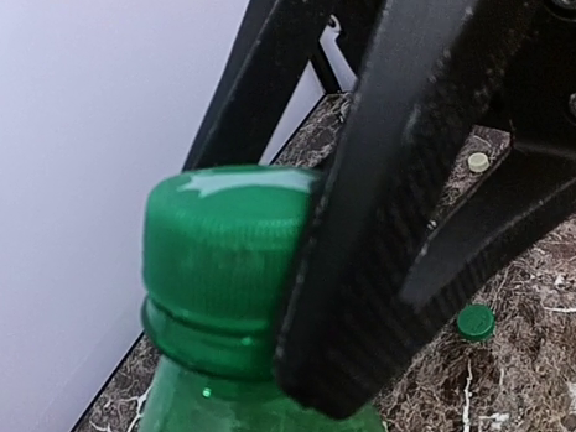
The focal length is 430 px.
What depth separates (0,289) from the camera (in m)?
0.472

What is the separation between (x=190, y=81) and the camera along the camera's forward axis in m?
0.710

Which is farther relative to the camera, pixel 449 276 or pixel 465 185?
pixel 465 185

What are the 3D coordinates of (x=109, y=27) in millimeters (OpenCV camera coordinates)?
(-274, -298, 581)

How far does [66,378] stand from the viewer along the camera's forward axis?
544mm

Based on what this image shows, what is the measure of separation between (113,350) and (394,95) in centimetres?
67.7

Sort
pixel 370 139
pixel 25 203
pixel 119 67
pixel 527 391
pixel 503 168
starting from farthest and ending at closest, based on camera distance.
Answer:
1. pixel 119 67
2. pixel 25 203
3. pixel 527 391
4. pixel 503 168
5. pixel 370 139

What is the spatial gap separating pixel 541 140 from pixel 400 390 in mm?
380

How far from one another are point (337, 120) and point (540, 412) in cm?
66.9

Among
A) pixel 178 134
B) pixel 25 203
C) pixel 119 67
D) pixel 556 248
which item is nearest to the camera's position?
pixel 556 248

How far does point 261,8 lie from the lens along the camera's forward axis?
0.240ft

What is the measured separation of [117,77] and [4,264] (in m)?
0.326

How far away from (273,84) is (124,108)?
609mm

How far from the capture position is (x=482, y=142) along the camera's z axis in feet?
1.986

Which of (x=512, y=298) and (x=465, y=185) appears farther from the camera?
(x=465, y=185)

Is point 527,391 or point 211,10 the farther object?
point 211,10

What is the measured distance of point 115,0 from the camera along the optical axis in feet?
1.913

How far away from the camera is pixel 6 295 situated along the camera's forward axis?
1.569ft

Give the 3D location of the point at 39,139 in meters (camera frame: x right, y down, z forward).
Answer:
(-0.341, -0.110, 0.511)

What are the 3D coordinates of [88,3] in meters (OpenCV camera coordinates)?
(-0.299, -0.332, 0.547)

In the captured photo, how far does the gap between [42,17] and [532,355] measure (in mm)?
734

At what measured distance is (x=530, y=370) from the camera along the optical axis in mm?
338

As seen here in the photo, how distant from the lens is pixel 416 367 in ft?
1.312
